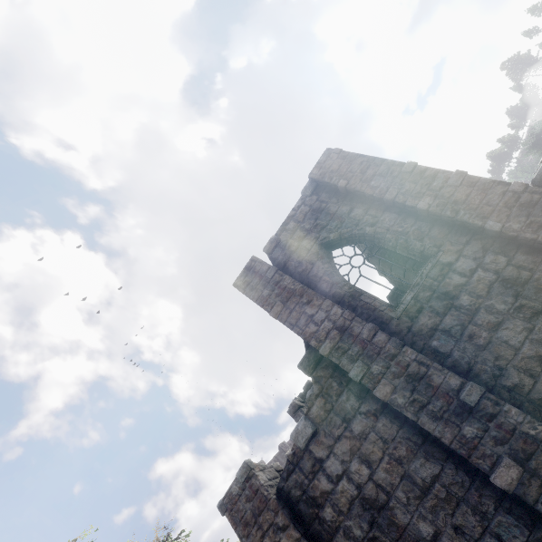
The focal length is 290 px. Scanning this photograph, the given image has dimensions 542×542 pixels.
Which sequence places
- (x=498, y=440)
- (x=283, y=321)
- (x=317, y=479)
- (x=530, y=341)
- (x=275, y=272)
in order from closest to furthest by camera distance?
(x=498, y=440) < (x=530, y=341) < (x=317, y=479) < (x=283, y=321) < (x=275, y=272)

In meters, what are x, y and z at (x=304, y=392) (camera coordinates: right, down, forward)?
(2.16, 7.55, 17.73)

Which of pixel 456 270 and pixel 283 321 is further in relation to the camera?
pixel 283 321

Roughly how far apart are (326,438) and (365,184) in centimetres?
721

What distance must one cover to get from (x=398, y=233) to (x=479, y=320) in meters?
3.00

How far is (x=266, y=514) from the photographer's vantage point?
6686mm

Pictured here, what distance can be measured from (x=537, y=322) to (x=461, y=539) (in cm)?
440

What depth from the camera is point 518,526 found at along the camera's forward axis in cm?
487

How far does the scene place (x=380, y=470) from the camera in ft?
20.1

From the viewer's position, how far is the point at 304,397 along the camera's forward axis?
17325 mm

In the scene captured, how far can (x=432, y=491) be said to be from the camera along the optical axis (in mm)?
5589

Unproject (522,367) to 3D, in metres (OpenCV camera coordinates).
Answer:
(5.02, 1.92, 5.64)

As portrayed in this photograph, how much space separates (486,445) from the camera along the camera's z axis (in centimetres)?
522

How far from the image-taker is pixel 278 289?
902 cm

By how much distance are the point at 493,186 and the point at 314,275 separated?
500cm

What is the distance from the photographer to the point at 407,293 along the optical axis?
24.4 ft

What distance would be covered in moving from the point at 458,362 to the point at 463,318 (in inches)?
39.2

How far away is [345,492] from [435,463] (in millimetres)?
2033

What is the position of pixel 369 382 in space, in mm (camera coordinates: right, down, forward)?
(2298, 2595, 6615)

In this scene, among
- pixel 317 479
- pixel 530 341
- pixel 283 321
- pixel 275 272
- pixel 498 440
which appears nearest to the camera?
pixel 498 440

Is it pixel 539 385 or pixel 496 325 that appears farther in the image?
pixel 496 325

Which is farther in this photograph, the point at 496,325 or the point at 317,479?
the point at 317,479

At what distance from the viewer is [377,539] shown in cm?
571
